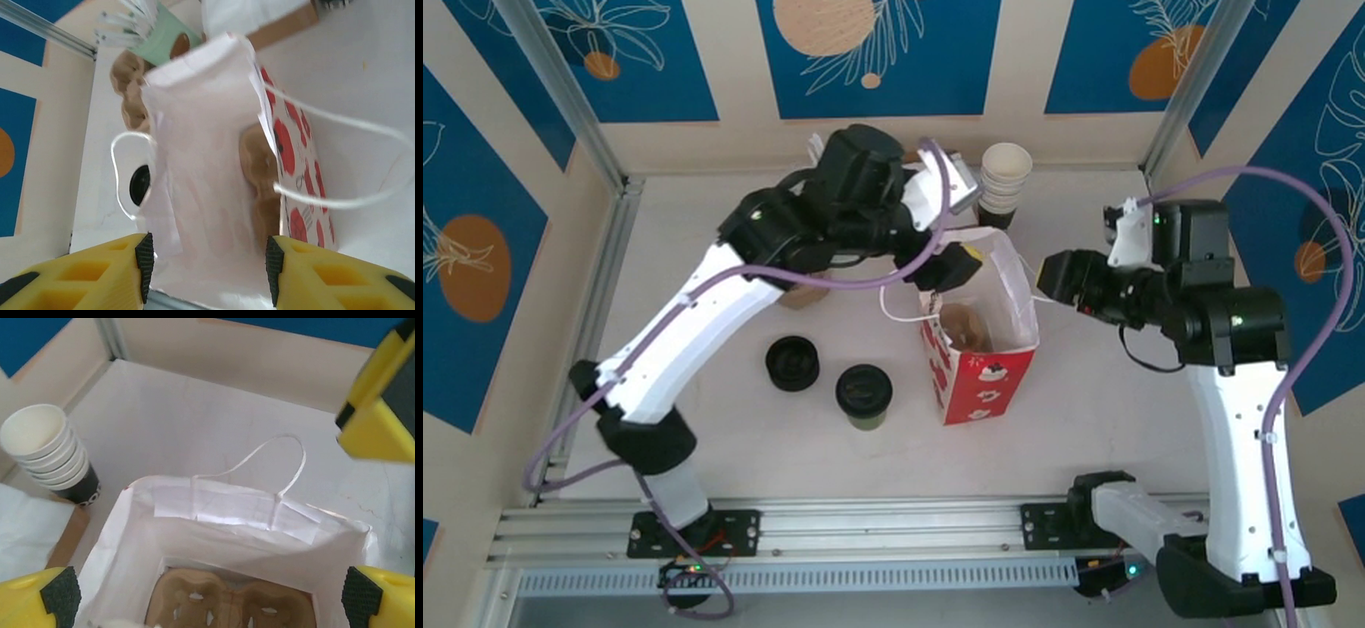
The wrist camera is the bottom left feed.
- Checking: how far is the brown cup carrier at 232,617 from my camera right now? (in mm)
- 417 mm
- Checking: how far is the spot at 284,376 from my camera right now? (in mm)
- 673 mm
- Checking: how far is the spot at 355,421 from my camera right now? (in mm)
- 148 mm
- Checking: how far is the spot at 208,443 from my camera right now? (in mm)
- 620 mm
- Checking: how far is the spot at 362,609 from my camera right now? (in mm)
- 84 mm
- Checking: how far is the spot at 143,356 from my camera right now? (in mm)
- 792 mm
